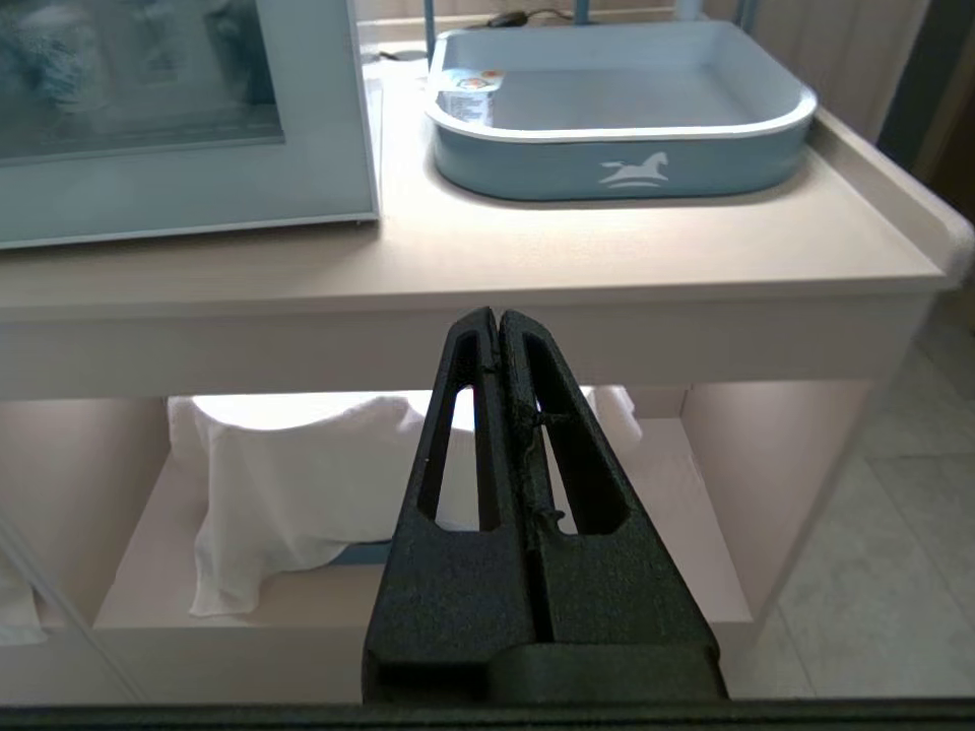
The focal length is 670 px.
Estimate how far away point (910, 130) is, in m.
2.051
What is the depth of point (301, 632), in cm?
82.1
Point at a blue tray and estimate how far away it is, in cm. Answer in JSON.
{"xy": [618, 113], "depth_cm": 71.7}
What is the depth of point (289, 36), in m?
0.442
